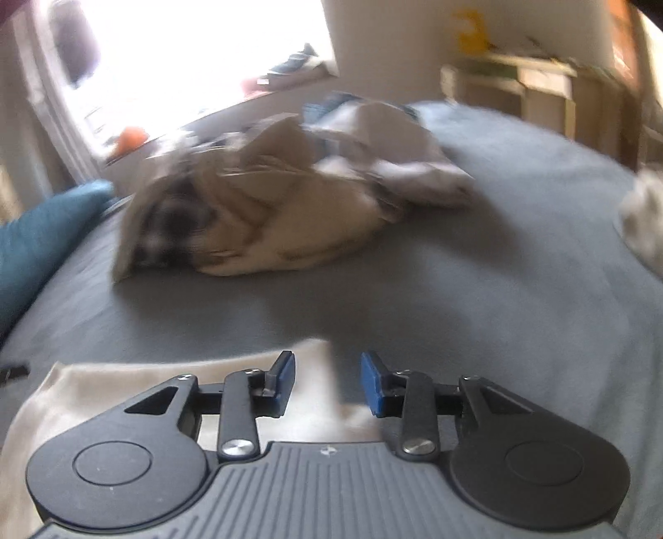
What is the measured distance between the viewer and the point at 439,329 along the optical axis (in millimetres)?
240

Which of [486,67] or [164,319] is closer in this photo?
[164,319]

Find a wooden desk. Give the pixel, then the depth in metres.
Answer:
(539, 91), 0.943 metres

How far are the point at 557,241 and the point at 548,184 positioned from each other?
0.516ft

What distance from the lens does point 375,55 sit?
132.1 centimetres

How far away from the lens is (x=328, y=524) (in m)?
0.037

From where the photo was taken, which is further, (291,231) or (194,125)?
(194,125)

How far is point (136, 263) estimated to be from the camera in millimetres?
440

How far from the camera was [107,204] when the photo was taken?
882 mm

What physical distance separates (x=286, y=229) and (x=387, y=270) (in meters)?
0.118

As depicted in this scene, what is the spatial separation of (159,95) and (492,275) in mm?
2529

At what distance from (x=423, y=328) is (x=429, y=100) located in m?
1.711

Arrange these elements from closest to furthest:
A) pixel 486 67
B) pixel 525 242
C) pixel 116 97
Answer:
pixel 525 242 → pixel 486 67 → pixel 116 97

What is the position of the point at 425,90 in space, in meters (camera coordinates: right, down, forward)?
(0.542, -1.097, 1.436)

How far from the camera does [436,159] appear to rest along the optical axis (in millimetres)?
415

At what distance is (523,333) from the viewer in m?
0.212

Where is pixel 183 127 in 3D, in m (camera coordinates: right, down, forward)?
(-0.813, -0.865, 1.411)

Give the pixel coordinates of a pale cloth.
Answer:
(647, 216)

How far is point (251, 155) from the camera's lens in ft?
0.992
